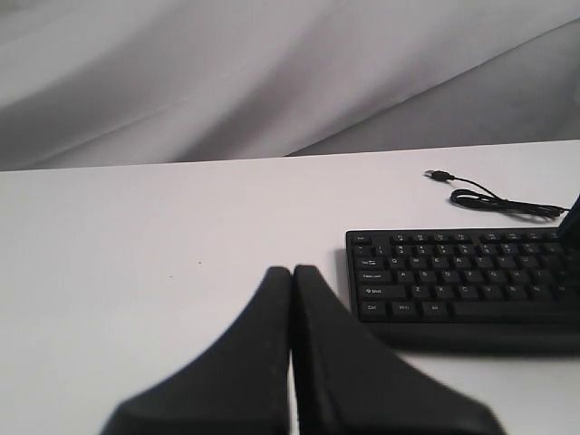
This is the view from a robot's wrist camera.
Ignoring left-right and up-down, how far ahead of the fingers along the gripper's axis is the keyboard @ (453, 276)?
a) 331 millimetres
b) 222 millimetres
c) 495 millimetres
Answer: b)
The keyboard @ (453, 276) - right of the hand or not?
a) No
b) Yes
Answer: b)
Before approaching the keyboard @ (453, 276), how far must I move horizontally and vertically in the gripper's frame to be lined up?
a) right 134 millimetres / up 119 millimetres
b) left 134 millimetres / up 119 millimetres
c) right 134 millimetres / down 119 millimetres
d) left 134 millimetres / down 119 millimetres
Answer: c)
